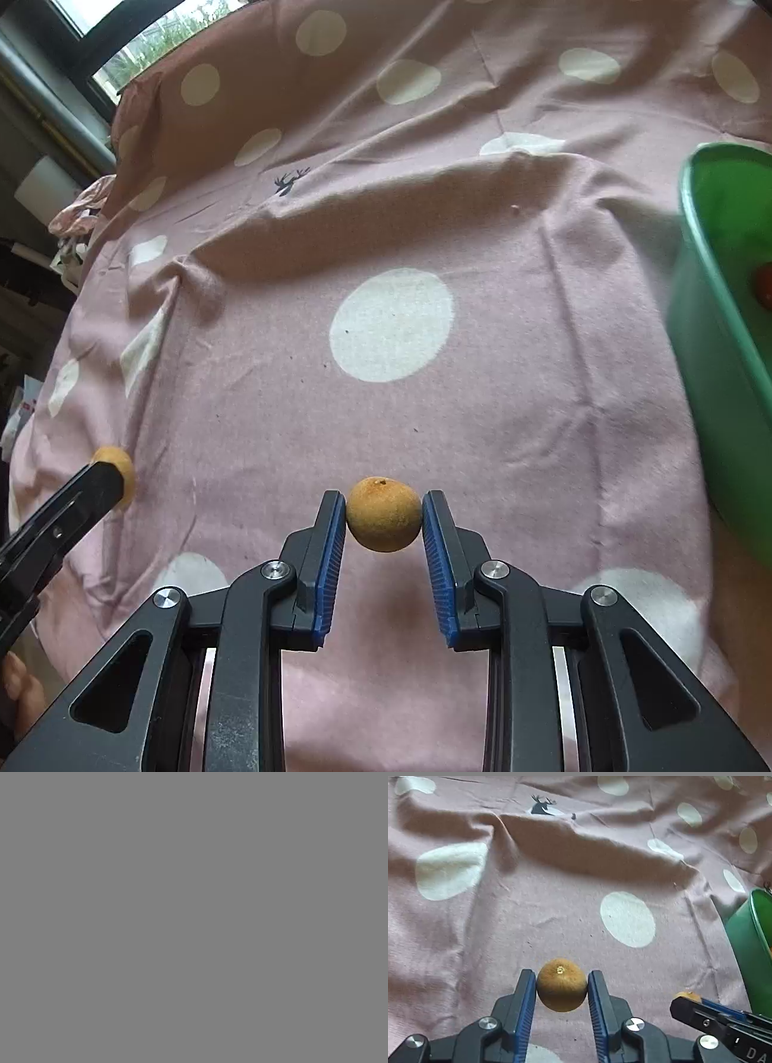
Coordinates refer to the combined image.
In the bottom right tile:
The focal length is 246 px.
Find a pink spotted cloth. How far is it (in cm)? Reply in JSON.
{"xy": [483, 903], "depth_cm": 18.8}
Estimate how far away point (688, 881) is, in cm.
30.1
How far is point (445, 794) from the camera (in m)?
0.268
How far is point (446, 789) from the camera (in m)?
0.275
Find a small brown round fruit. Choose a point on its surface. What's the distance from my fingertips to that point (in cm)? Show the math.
Where the fingertips would meet: at (564, 980), depth ≈ 13.1 cm
Small brown round fruit: at (561, 989), depth ≈ 11.0 cm
Ahead = object depth - fingertip depth = 11.0 - 13.1 = -2.1 cm
Right of the fingertips ≈ -0.1 cm
Down from the fingertips ≈ -0.1 cm
Total distance = √(ahead² + right² + down²) = √((-2.1)² + (-0.1)² + (-0.1)²) = 2.1 cm
